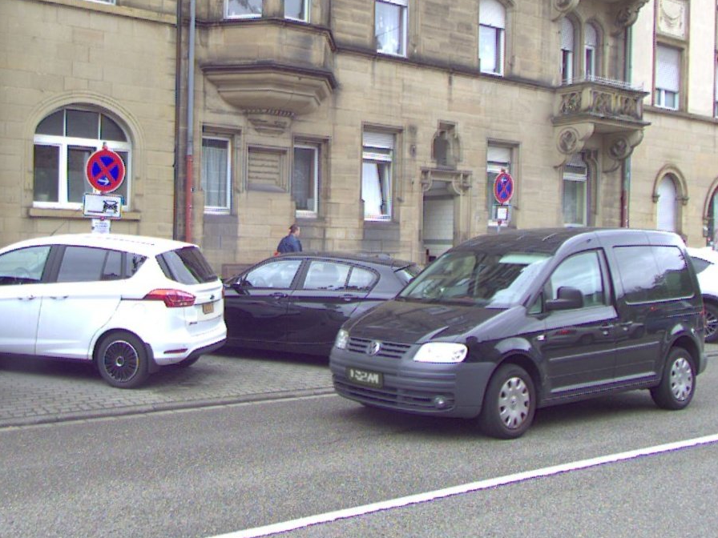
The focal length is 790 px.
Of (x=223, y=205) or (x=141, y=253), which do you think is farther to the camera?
(x=223, y=205)

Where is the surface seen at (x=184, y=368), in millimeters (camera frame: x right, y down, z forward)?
(-2034, 1125, 9037)

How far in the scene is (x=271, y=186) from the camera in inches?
658

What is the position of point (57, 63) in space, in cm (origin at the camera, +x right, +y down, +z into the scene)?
(-540, -356, 1342)

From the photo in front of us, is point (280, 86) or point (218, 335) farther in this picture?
point (280, 86)

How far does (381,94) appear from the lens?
61.4 feet

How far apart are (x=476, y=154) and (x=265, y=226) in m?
6.77

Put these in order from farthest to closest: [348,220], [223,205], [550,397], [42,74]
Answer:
[348,220] > [223,205] > [42,74] > [550,397]

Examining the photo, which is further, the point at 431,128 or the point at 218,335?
the point at 431,128

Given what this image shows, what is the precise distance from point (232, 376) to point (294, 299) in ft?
5.15

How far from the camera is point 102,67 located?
13954 mm

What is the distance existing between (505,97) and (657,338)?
13788 mm

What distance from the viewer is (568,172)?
2398 centimetres

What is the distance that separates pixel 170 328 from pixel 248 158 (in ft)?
28.9

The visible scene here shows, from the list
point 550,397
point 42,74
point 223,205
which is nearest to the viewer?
point 550,397

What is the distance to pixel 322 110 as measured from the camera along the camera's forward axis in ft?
57.5

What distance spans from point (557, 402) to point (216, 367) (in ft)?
12.3

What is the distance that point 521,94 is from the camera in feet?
72.2

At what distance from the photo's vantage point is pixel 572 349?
7.73m

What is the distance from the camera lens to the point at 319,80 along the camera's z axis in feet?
53.5

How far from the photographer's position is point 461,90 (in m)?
20.5

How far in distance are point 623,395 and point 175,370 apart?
487 cm

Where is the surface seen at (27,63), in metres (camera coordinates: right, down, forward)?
(-5.79, -3.47, 13.00)
